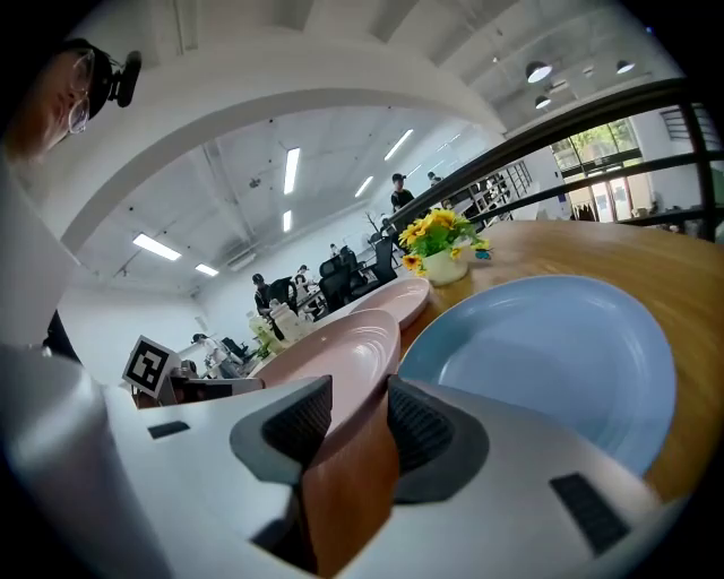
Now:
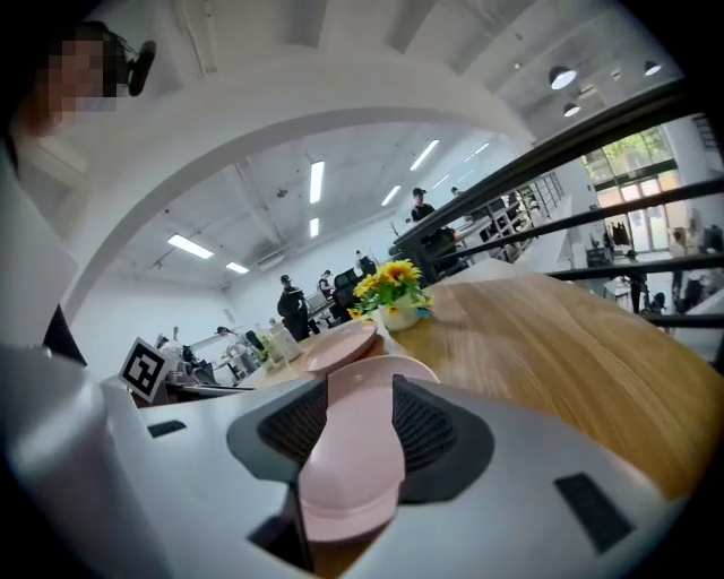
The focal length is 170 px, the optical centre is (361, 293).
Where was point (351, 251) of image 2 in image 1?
[325, 245]
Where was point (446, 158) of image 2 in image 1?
[419, 148]
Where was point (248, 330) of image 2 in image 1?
[223, 337]
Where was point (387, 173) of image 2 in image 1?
[360, 164]
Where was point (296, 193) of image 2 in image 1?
[268, 186]
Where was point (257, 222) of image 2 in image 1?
[226, 218]
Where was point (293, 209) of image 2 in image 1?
[264, 203]
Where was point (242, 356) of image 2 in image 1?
[221, 366]
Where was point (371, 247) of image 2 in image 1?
[346, 239]
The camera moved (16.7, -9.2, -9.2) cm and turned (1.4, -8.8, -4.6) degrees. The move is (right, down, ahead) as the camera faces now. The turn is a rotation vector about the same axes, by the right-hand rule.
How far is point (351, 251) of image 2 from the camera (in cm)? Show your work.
Same point in image 1: (325, 245)
Lens distortion: small
With the camera's turn undone = (325, 245) rotated by (-1.4, 8.8, 4.6) degrees = (355, 249)
Parallax in x = 355 - 351 = 4 px, too small to triangulate
Estimated depth ≈ 576.8 cm
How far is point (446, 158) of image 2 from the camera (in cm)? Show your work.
Same point in image 1: (419, 148)
Lens distortion: too large to triangulate
Estimated depth ≈ 391.5 cm
